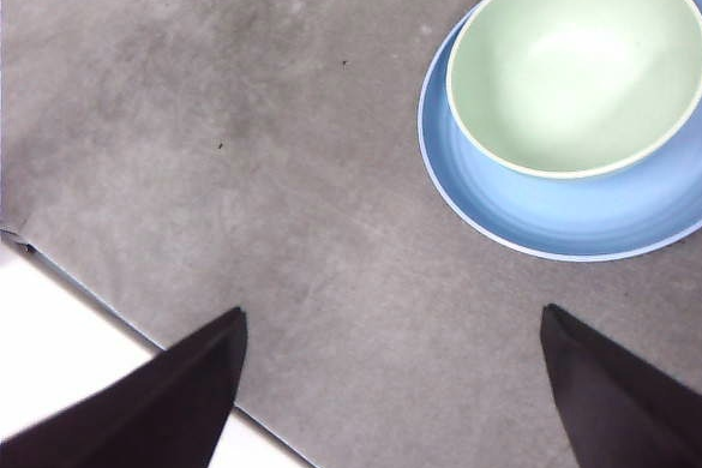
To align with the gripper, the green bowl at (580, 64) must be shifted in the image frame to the left.
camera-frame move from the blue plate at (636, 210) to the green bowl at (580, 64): 2 cm to the left, 10 cm up and 5 cm forward
